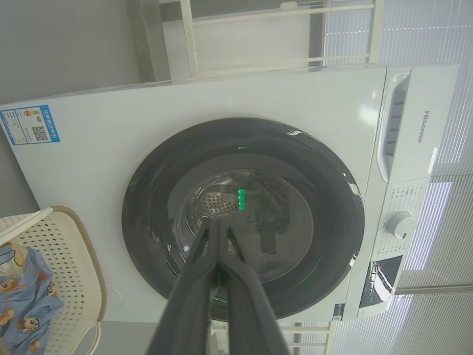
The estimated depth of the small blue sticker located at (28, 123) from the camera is 0.444 metres.
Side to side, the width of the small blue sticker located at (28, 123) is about 0.065 metres.
